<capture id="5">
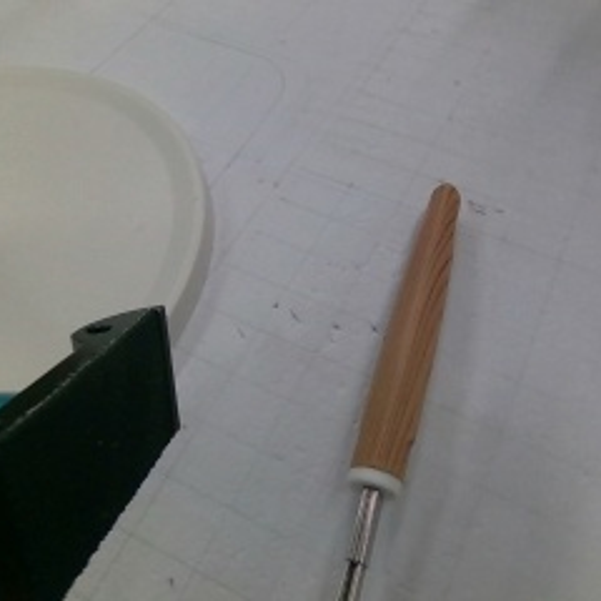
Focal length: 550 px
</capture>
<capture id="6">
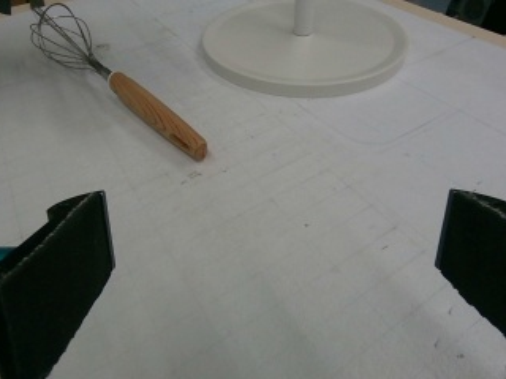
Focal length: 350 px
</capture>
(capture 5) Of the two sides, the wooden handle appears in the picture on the right.
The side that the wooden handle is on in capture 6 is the left.
